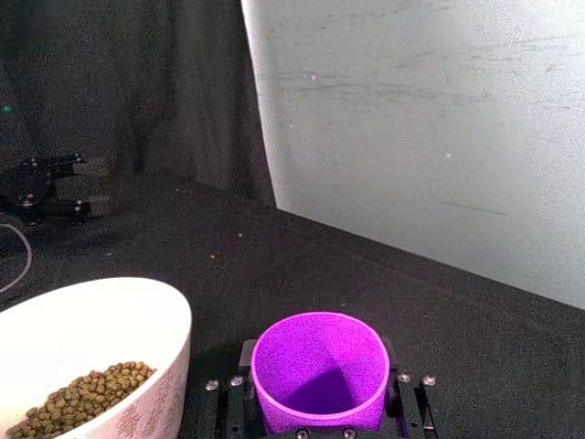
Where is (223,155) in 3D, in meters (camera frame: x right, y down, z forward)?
(-0.177, -0.168, 0.930)

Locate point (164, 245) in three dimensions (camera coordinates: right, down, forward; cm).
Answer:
(-16.8, 3.3, 47.2)

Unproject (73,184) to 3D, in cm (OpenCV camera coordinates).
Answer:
(-47.7, -7.8, 78.1)

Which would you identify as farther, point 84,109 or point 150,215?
point 84,109

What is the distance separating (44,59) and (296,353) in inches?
31.98

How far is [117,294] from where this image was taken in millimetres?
250

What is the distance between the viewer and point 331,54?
744 millimetres

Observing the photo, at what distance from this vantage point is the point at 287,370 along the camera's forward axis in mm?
161

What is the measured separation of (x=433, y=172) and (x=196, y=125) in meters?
0.576

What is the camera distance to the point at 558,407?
0.225 meters

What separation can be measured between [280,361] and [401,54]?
63.1 centimetres

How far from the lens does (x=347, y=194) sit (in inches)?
33.13

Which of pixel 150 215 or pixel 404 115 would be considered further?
pixel 404 115

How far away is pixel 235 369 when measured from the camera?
28.0 centimetres

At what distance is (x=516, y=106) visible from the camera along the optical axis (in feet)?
1.765

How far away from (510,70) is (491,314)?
0.406 metres

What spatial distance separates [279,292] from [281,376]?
20.4 cm

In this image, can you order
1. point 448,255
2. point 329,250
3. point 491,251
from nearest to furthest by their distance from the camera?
point 329,250 → point 491,251 → point 448,255

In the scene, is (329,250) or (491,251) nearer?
(329,250)

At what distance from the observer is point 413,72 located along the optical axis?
634mm

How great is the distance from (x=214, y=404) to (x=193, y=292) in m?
0.256

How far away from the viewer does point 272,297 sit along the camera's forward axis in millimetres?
357

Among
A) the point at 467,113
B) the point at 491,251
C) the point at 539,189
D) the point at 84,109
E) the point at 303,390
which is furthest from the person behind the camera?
the point at 84,109
